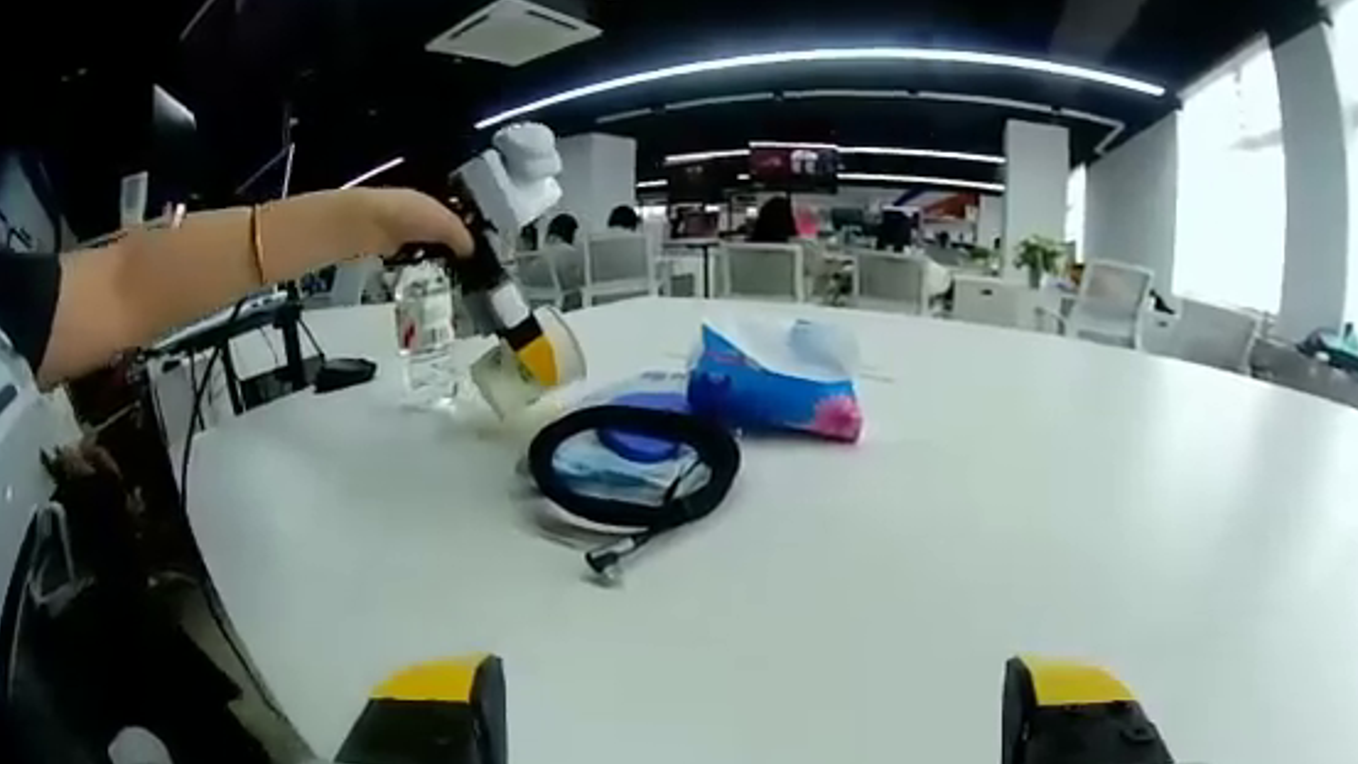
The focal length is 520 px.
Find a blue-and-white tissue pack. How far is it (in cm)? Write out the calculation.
Pixel: (764, 374)
Edges: (693, 362), (853, 384)
Apparent span = √((853 - 693)² + (384 - 362)²) = 162 px
Actual span ≈ 12.4 cm
Depth = focal length · actual span / apparent span = 520 · 12.4 / 162 = 39.8 cm
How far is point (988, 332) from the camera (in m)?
0.859
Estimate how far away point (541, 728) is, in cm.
14.9
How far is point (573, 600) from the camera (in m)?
0.218
